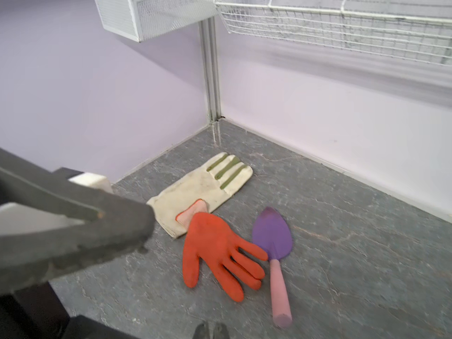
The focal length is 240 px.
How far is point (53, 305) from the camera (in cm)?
13.7
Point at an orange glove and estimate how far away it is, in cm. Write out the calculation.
Pixel: (213, 243)
Edges: (184, 245), (263, 269)
Apparent size = √((263 - 184)² + (269 - 245)²) = 83 px
Real size ≈ 14.7 cm
Depth = focal length · real size / apparent size = 240 · 14.7 / 83 = 42.5 cm
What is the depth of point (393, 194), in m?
0.486
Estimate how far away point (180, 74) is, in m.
0.674
